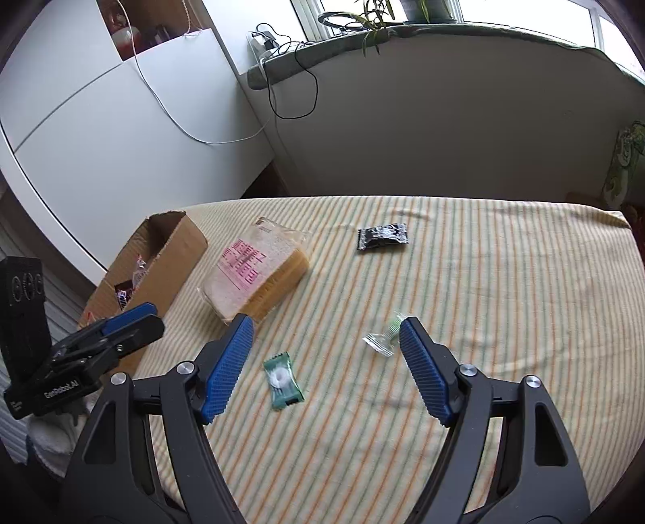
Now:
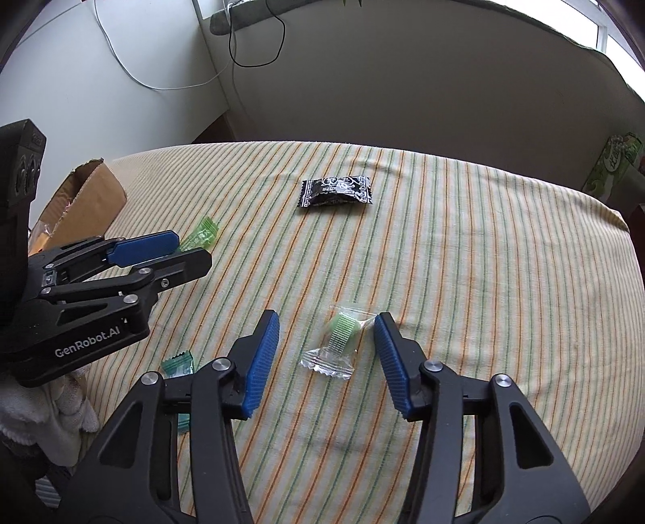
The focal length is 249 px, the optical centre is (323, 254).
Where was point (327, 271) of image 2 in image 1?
[381, 292]
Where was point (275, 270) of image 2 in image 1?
[345, 294]
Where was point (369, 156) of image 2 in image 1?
[404, 206]
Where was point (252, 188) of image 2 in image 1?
[320, 236]
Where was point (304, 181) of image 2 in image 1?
[359, 230]
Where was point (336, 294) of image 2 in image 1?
[388, 306]
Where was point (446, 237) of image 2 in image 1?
[460, 261]
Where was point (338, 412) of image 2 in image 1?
[392, 381]
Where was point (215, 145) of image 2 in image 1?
[282, 200]
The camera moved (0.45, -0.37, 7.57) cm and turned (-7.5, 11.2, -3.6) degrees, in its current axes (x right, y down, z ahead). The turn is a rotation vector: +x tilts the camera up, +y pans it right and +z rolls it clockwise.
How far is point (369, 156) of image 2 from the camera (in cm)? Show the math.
In image 1: (404, 206)
Lens distortion: too large to triangulate
Depth ~ 19.8 cm
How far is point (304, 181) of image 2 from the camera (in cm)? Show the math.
In image 1: (359, 230)
Lens distortion: small
With the camera's turn undone = (359, 230) rotated by (7.5, -11.2, 3.6) degrees = (313, 198)
Shift in y = 198 - 181 = 17 px
Pixels from centre = 198 - 254 = -56 px
Depth = (focal length * move down - pixels from centre * move ahead) / shift = (249 * (-0.37) - (-56) * 7.57) / 17 = (-92.13 - (-423.92)) / 17 = 331.79 / 17 = 19.5 cm
